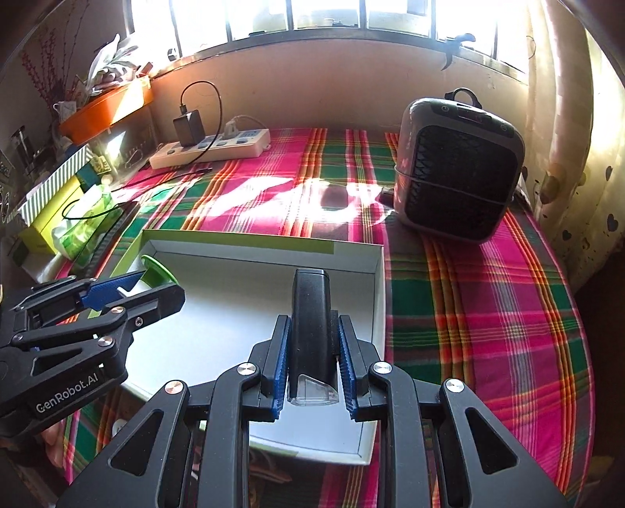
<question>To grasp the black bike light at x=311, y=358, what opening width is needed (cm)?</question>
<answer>1.8 centimetres</answer>
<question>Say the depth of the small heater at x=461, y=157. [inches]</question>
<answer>5.9 inches</answer>
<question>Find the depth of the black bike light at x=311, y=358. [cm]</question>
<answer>9.6 centimetres</answer>
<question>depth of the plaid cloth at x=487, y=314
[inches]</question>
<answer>6.5 inches</answer>
